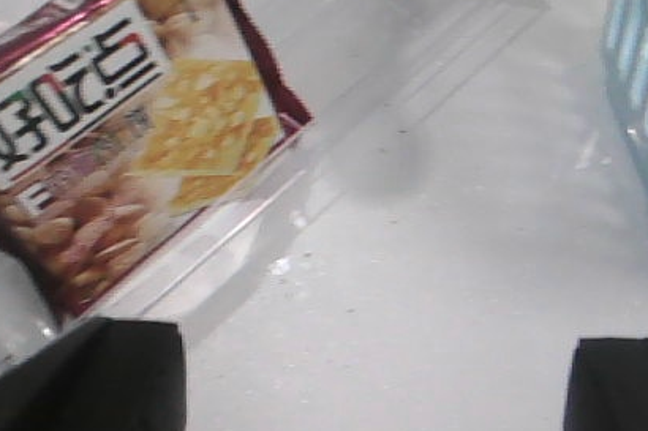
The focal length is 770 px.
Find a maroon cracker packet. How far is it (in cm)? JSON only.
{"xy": [128, 108], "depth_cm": 31.1}
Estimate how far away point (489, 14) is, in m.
0.453
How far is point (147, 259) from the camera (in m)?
0.350
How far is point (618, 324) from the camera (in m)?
0.352
